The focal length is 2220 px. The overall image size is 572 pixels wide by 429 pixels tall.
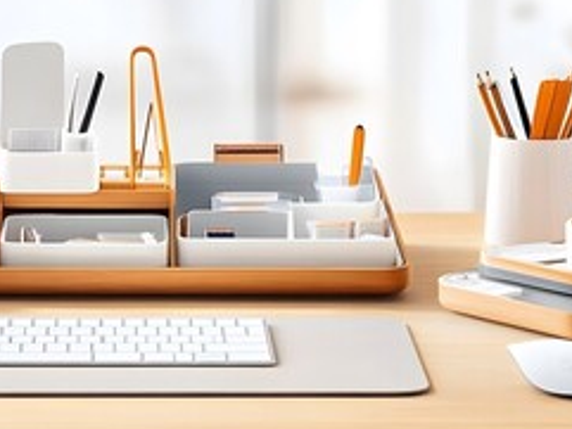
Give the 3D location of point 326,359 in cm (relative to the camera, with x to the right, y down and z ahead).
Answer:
(3, 12, 185)

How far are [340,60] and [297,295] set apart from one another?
7.23 feet

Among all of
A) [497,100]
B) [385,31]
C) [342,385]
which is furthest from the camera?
[385,31]

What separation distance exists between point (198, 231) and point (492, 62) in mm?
2192

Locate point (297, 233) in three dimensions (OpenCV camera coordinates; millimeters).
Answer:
(12, 19, 2180)

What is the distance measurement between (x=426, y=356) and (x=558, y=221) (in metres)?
0.38

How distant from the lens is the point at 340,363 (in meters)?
1.84

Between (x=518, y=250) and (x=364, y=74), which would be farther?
(x=364, y=74)

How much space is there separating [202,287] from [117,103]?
2160mm

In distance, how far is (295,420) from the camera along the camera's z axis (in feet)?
5.50

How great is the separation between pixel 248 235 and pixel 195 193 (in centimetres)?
18

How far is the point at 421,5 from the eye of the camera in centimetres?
420

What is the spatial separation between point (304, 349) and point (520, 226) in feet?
1.33

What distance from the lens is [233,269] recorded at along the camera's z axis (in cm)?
207

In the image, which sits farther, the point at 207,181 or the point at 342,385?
the point at 207,181

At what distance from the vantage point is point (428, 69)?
423 cm

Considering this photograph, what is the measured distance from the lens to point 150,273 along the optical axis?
2078mm

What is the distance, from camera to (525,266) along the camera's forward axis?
2013 mm

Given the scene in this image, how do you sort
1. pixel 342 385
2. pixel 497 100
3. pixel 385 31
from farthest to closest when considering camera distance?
pixel 385 31 > pixel 497 100 > pixel 342 385

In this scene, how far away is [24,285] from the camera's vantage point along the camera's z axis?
2071 mm

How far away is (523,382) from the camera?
1.80m

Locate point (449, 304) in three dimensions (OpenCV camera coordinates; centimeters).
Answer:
(15, 8, 204)
